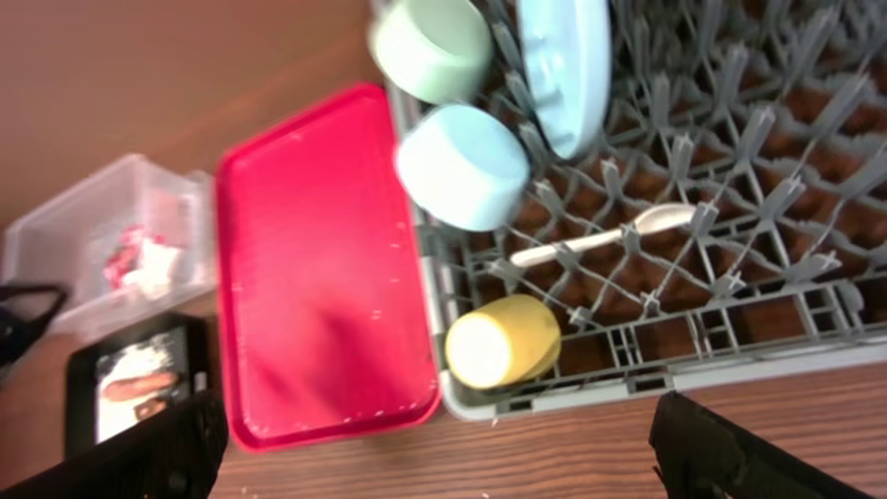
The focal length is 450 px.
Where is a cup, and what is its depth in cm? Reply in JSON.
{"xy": [430, 35], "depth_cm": 40.3}
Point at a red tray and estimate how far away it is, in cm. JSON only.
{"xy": [330, 373], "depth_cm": 51.7}
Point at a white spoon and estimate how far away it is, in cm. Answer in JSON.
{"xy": [663, 216], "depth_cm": 37.0}
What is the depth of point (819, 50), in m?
0.336
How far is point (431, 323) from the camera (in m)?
0.370
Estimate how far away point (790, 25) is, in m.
0.375
